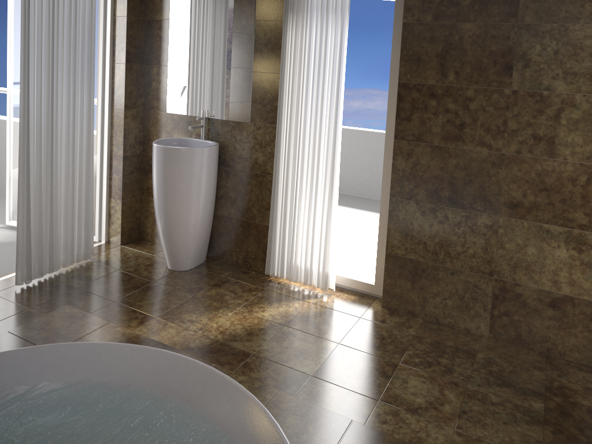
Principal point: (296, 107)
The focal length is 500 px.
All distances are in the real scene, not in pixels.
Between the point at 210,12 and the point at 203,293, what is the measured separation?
6.37 ft

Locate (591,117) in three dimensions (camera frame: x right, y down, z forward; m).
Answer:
(1.52, 0.05, 2.57)

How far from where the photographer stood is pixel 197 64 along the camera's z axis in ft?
12.2

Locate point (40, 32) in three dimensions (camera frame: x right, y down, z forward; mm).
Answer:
(-1592, -467, 3110)

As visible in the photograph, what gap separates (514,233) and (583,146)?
595mm

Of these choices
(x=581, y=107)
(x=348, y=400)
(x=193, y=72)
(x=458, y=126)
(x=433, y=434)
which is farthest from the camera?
(x=193, y=72)

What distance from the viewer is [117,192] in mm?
3915

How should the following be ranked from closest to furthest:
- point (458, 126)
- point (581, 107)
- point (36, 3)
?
1. point (581, 107)
2. point (458, 126)
3. point (36, 3)

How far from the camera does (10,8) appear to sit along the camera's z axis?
409 centimetres

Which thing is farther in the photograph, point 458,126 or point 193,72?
point 193,72

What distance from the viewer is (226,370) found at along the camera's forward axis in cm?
222

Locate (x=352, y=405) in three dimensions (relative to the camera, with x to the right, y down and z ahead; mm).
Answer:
(251, 1328, 2223)

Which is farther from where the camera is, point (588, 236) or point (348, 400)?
point (588, 236)

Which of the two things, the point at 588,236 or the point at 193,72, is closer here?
the point at 588,236

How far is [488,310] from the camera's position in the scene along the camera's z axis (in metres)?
2.85

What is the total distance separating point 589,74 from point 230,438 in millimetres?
2354

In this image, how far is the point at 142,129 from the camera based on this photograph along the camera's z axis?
4.03m

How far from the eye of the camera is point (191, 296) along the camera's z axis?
3.15m

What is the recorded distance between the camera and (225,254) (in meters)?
3.70

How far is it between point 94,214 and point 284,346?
2.09m

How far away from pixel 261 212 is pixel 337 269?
0.78 metres

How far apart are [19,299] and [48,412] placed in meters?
1.24

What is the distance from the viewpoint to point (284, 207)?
339 cm
